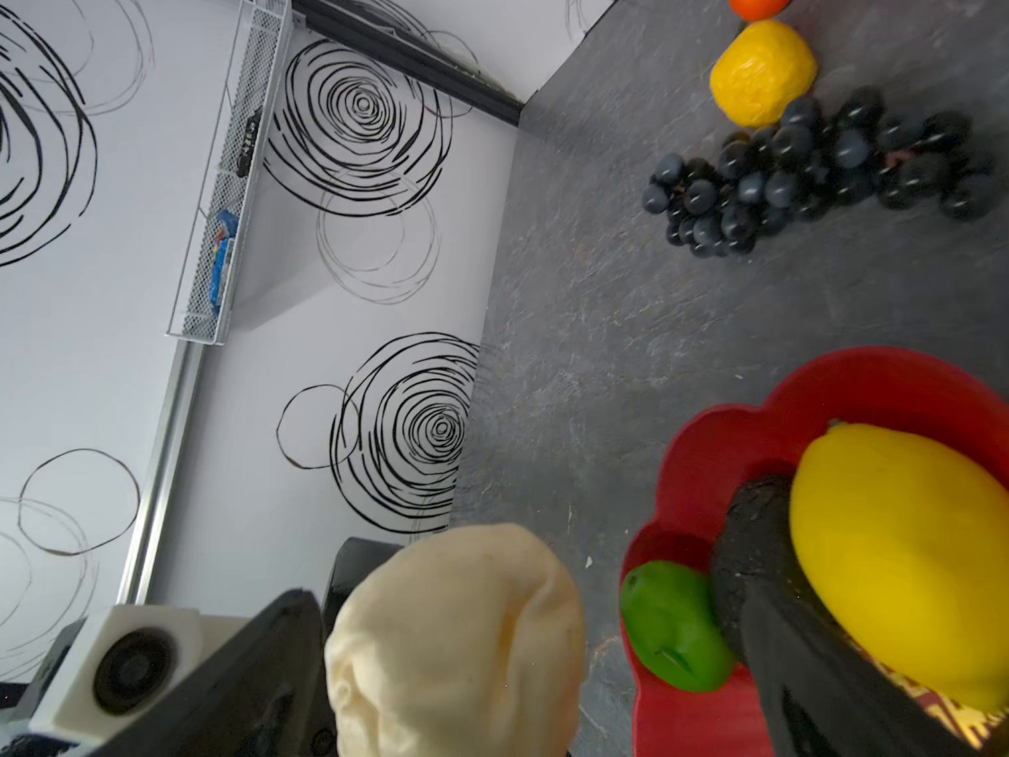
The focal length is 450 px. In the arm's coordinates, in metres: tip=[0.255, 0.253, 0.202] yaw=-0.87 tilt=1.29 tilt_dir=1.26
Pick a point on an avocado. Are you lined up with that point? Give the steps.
Avocado: at (748, 538)
Going straight down, the gripper lands at: (881, 611)
Gap right in the image: about -0.050 m
Gap up in the image: about 0.026 m
Image right, in the arm's axes = (cos(yaw), sin(yaw)) = (cos(-0.87), sin(-0.87)) = (0.645, -0.764)
Image up, in the arm's axes = (-sin(yaw), cos(yaw)) = (0.764, 0.645)
Move = gap right * image right + gap up * image up = -0.050 * (0.645, -0.764) + 0.026 * (0.764, 0.645) = (-0.012, 0.055) m
Target = tip + move = (0.255, 0.253) + (-0.012, 0.055) = (0.243, 0.308) m
Length of the move = sqrt((-0.012)^2 + 0.055^2) = 0.056 m
Lined up (within 0.02 m)? 0.056 >= 0.02, so no
